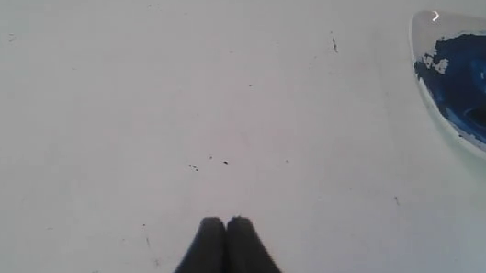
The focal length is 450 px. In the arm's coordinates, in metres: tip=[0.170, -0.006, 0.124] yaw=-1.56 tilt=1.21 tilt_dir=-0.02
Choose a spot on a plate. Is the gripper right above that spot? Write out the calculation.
Plate: at (431, 86)
Where the gripper would land: below the picture
Offset right in the picture ~ 0.185 m
Offset up in the picture ~ 0.241 m
Picture right, in the arm's axes = (cos(yaw), sin(yaw)) = (cos(-1.56), sin(-1.56)) = (0.011, -1.000)
Picture up, in the arm's axes = (-sin(yaw), cos(yaw)) = (1.000, 0.011)
Move = offset right * picture right + offset up * picture up = 0.185 * (0.011, -1.000) + 0.241 * (1.000, 0.011) = (0.243, -0.182) m
Goal = tip + move = (0.170, -0.006) + (0.243, -0.182) = (0.413, -0.188) m
Length of the move = sqrt(0.243**2 + (-0.182)**2) = 0.304 m
Lined up (within 0.02 m)? 0.304 >= 0.02, so no
